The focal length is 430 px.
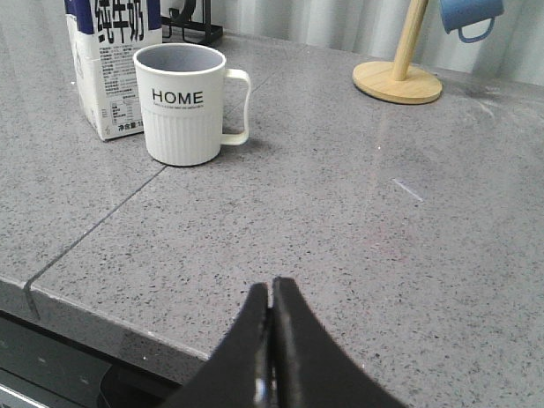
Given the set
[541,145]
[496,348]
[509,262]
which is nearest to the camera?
[496,348]

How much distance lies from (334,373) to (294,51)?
0.722 meters

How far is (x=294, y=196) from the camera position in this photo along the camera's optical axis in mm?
398

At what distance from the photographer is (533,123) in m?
0.567

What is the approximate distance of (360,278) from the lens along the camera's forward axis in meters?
0.323

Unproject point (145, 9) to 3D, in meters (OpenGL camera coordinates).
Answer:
(-0.118, 0.180, -0.399)

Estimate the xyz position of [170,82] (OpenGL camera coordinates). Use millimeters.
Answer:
(-85, 103, -364)

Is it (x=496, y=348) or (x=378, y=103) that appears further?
(x=378, y=103)

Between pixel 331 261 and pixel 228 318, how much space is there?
0.311 feet

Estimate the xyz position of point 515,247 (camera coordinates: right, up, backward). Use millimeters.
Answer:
(201, -36, -366)

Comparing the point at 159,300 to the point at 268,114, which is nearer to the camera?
the point at 159,300

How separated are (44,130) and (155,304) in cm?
27.8

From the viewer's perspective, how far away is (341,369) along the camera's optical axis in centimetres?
7.3

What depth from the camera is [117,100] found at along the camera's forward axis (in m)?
0.431

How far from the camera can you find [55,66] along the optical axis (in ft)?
1.974

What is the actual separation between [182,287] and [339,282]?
0.113 m

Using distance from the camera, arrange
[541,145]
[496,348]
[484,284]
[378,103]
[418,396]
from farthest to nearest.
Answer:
[378,103]
[541,145]
[484,284]
[496,348]
[418,396]

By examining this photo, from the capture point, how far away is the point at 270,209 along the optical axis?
15.01 inches

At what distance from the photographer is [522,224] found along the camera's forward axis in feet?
1.286

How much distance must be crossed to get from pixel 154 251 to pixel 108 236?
0.041 metres

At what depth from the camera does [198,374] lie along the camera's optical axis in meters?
0.074

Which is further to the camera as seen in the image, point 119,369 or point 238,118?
point 238,118

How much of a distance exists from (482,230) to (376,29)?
0.505m
